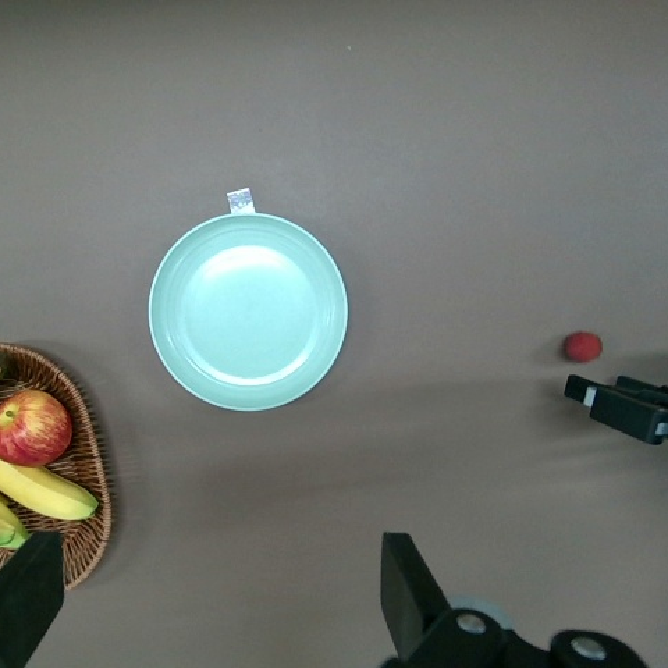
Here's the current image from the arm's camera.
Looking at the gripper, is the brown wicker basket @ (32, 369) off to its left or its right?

Left.

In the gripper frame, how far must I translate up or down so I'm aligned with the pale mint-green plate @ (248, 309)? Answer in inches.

Up: 2.3in.

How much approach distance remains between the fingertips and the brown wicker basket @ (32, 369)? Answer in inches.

15.2in.

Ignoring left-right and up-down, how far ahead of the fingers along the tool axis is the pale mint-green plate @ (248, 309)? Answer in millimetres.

396mm.

